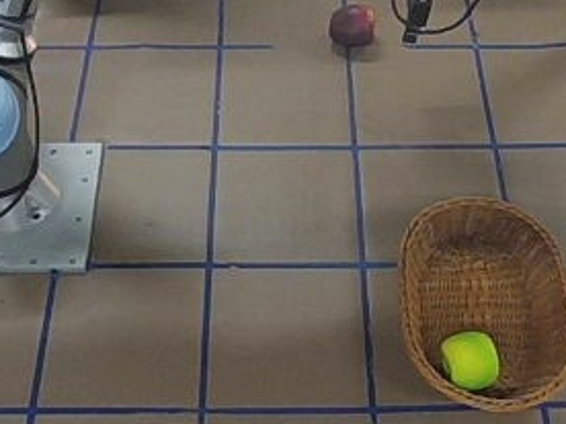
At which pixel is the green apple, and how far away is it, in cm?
(470, 359), 99.8 cm
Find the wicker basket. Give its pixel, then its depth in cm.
(487, 283), 114.1 cm
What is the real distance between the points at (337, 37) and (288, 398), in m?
0.709
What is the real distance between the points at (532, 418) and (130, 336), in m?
0.588
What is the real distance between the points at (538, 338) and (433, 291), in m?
0.164
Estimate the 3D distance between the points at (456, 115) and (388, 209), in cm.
25.0
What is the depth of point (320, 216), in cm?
122.5
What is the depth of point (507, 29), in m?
1.442
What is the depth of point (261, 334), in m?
1.125
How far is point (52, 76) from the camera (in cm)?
138.7
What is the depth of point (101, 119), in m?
1.334
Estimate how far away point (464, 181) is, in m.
1.261
